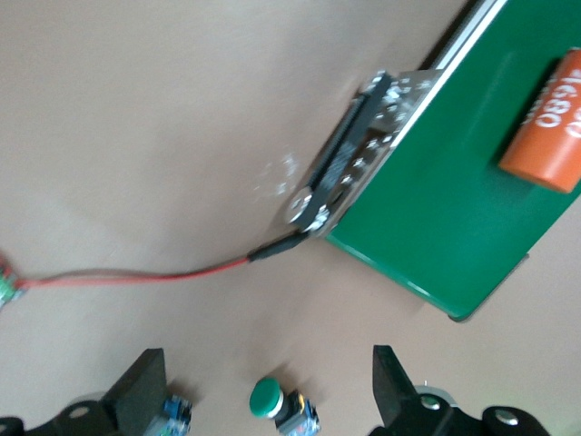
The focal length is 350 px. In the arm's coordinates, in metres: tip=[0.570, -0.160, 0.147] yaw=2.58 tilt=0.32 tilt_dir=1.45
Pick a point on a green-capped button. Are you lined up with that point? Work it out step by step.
Green-capped button: pixel (267, 394)
Spot straight below the gripper: (255, 227)
Error right in the image ≈ 0.000 m
Error up in the image ≈ -0.173 m
Image right, in the arm's axes = (cos(yaw), sin(yaw)) = (cos(2.58), sin(2.58)) = (-0.846, 0.533)
Image up, in the arm's axes = (-sin(yaw), cos(yaw)) = (-0.533, -0.846)
Move = error right * image right + error up * image up = 0.000 * (-0.846, 0.533) + (-0.173) * (-0.533, -0.846) = (0.092, 0.146) m
Target = tip + move = (0.570, -0.160) + (0.092, 0.146) = (0.662, -0.014) m
Distance to move = sqrt(0.092^2 + 0.146^2) = 0.173 m
Lined up (within 0.02 m)? 0.173 >= 0.02, so no
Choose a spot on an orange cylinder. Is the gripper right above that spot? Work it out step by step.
Orange cylinder: pixel (543, 153)
Spot straight below the gripper: (255, 227)
Error right in the image ≈ 0.182 m
Error up in the image ≈ 0.073 m
Image right, in the arm's axes = (cos(yaw), sin(yaw)) = (cos(2.58), sin(2.58)) = (-0.846, 0.533)
Image up, in the arm's axes = (-sin(yaw), cos(yaw)) = (-0.533, -0.846)
Move = error right * image right + error up * image up = 0.182 * (-0.846, 0.533) + 0.073 * (-0.533, -0.846) = (-0.193, 0.035) m
Target = tip + move = (0.570, -0.160) + (-0.193, 0.035) = (0.377, -0.125) m
Distance to move = sqrt((-0.193)^2 + 0.035^2) = 0.196 m
Lined up (within 0.02 m)? 0.196 >= 0.02, so no
